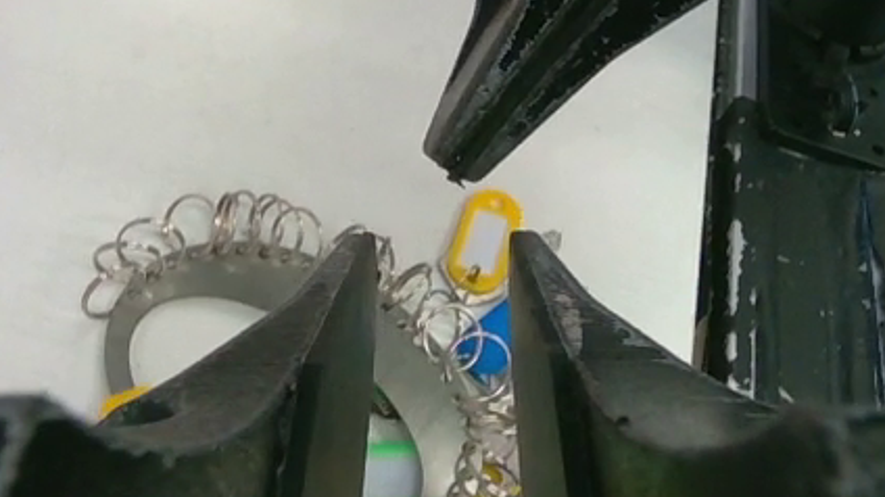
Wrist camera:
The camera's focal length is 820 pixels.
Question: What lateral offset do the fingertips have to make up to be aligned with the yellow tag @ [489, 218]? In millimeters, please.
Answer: right: 17 millimeters

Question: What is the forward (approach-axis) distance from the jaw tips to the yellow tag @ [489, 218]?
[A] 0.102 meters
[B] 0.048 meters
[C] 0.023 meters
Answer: A

